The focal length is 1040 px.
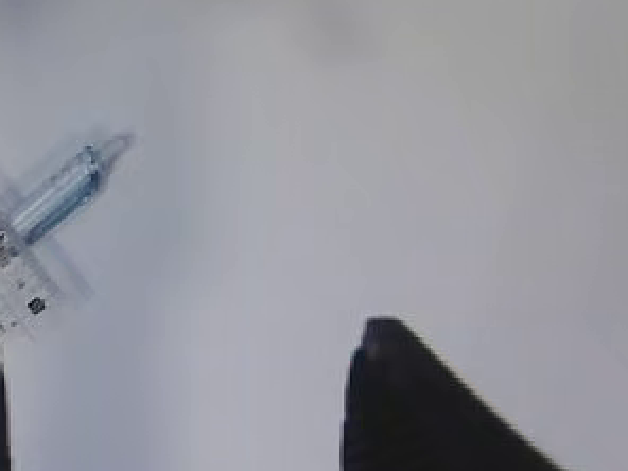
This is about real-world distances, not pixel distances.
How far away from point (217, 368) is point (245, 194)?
0.066 metres

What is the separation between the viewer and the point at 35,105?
386mm

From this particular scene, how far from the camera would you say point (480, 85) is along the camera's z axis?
15.98 inches

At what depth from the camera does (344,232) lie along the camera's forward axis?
0.399 meters

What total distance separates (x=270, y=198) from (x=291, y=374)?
0.066 metres

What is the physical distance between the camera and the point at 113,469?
38.8 centimetres

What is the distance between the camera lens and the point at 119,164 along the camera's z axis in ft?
1.278

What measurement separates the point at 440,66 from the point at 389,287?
0.086 metres

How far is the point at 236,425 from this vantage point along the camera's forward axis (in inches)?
15.50

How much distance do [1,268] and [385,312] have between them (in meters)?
0.144

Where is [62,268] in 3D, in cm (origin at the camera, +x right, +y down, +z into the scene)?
(-9.4, 1.3, 38.7)

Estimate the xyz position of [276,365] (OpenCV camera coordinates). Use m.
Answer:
(-0.014, 0.048, 0.395)

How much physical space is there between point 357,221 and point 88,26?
0.418 ft

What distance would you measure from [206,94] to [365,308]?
100 mm

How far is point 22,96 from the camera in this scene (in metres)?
0.385

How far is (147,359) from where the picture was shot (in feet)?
1.280

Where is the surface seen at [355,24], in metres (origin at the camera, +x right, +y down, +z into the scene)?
(0.016, -0.081, 0.401)

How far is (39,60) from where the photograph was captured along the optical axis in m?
0.386
